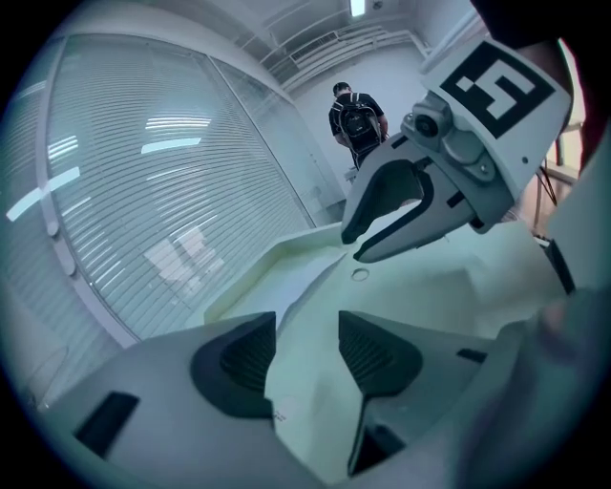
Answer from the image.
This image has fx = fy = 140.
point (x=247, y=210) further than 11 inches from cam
Yes.
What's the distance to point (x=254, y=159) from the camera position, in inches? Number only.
26.0
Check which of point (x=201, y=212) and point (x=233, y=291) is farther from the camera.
point (x=201, y=212)
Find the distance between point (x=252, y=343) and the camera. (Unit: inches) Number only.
2.5
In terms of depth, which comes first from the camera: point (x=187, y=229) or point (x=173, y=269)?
point (x=173, y=269)
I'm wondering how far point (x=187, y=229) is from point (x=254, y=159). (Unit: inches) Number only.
20.7
